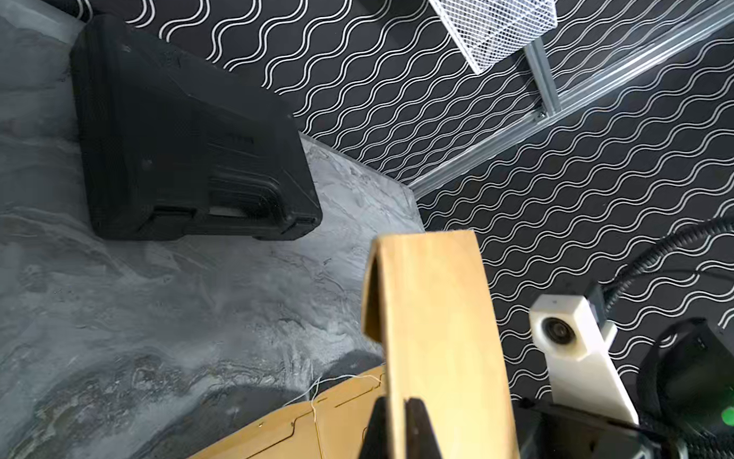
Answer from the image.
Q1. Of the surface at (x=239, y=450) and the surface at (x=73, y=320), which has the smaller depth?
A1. I'd say the surface at (x=73, y=320).

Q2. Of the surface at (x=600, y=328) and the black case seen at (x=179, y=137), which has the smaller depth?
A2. I'd say the surface at (x=600, y=328).

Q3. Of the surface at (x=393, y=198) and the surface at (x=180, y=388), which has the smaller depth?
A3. I'd say the surface at (x=180, y=388).

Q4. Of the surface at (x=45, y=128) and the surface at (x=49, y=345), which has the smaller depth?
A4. I'd say the surface at (x=49, y=345).

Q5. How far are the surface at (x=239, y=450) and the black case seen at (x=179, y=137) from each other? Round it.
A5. My estimate is 27 cm.

